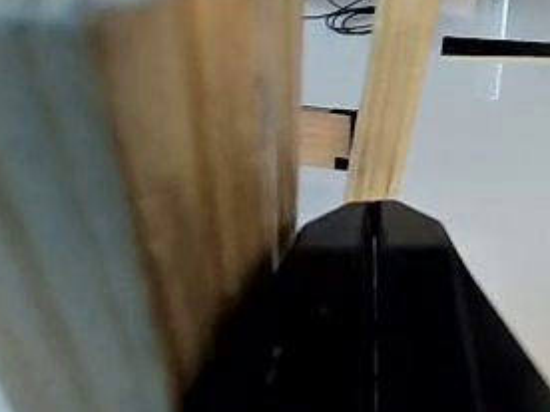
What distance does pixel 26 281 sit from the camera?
7.7cm

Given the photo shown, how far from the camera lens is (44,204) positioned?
0.07 meters

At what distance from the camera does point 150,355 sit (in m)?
0.07

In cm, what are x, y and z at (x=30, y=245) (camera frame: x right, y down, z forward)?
(-2.6, 0.4, 7.3)

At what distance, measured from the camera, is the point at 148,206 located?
68 millimetres

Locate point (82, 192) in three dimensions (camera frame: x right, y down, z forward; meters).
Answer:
(-0.019, -0.002, 0.067)

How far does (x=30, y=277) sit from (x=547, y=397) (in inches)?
2.34

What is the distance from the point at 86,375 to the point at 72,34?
42mm

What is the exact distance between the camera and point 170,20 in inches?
2.56

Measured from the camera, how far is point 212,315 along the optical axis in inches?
2.98

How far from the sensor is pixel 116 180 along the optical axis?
0.07 meters

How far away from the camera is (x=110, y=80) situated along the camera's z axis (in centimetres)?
6.2

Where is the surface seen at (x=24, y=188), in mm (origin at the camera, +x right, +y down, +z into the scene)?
(-25, -2, 69)

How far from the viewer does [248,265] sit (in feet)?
0.26
